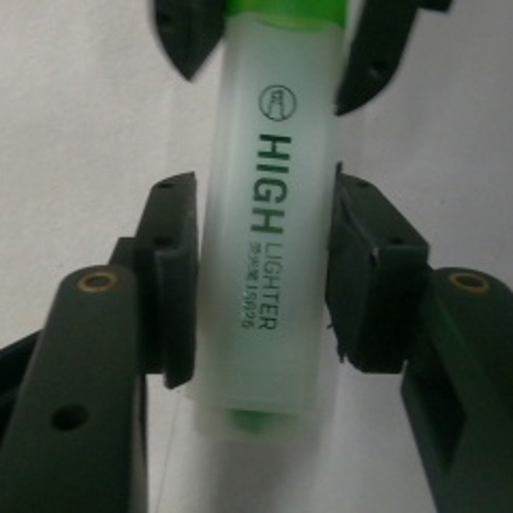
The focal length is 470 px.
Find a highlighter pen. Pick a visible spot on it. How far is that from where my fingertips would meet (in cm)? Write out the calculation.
Where the fingertips would meet: pixel (247, 236), depth ≈ 10.8 cm
Highlighter pen: pixel (261, 272), depth ≈ 8.3 cm
Forward = object depth - fingertip depth = 8.3 - 10.8 = -2.5 cm
Right of the fingertips ≈ 0.2 cm
Down from the fingertips ≈ 0.7 cm
Distance = √(forward² + right² + down²) = √((-2.5)² + 0.2² + 0.7²) = 2.6 cm
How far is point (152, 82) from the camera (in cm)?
13.1
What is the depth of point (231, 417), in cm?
8.6
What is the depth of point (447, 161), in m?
0.118
